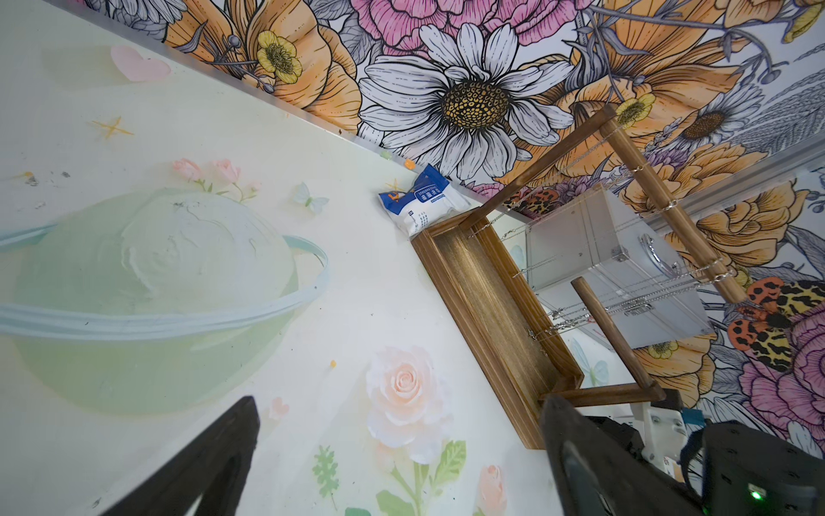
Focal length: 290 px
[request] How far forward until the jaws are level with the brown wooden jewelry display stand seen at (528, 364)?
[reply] Something like 261 millimetres.
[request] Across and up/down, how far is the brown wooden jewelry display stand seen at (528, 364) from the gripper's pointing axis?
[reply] Move 193 millimetres right and 261 millimetres down.
